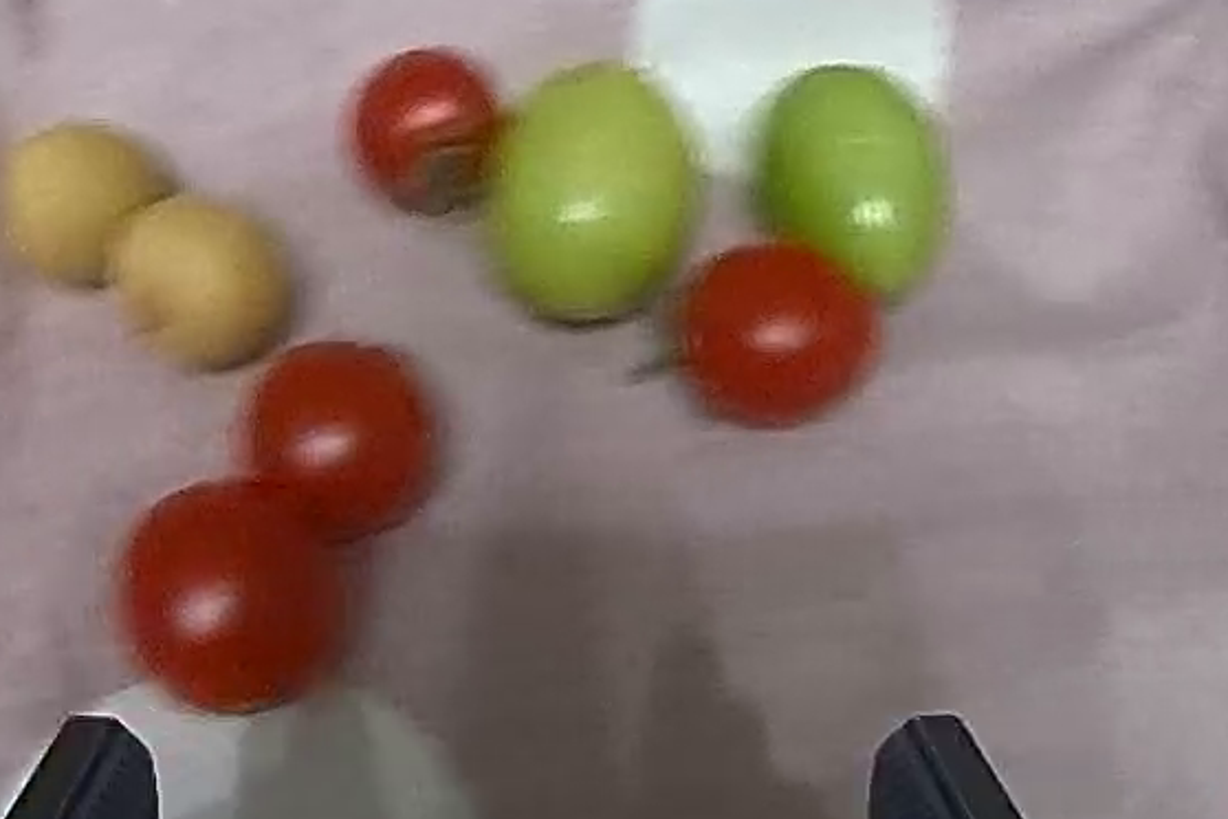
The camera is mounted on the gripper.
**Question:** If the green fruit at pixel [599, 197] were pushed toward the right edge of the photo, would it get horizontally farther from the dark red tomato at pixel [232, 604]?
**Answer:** yes

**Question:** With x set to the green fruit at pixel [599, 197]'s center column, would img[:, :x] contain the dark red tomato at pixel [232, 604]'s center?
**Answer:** yes

